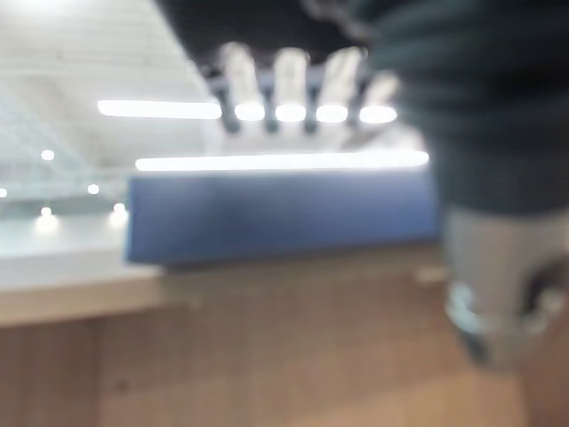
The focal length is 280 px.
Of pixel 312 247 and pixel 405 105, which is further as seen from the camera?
pixel 312 247

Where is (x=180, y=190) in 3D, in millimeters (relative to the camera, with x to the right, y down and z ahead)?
(-50, -18, 128)

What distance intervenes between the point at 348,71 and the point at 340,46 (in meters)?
0.04

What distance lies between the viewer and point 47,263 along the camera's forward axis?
15.8 cm

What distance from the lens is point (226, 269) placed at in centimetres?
15.2

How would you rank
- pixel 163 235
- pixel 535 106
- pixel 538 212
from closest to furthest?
pixel 535 106, pixel 538 212, pixel 163 235

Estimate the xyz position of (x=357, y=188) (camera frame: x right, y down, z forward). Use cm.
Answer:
(3.7, -2.3, 15.4)

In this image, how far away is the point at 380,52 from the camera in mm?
60

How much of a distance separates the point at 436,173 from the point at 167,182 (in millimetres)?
108

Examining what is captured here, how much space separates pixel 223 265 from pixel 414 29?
0.423ft

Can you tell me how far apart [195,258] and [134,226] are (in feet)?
0.09

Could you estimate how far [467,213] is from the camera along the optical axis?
8.3 cm

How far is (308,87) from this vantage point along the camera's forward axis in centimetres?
10.8

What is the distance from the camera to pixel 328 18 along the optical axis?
0.07 metres

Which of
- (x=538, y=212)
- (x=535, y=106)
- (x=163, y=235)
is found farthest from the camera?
(x=163, y=235)

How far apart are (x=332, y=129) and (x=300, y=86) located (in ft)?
0.57

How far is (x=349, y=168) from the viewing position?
0.15 metres

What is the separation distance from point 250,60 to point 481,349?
0.18 m

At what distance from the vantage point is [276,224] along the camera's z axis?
0.14 metres

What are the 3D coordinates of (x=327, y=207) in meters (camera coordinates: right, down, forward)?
(0.019, -0.011, 0.145)

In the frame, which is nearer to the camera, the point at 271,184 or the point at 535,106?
the point at 535,106

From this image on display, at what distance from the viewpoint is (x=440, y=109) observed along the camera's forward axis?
64mm

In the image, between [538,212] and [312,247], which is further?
[312,247]
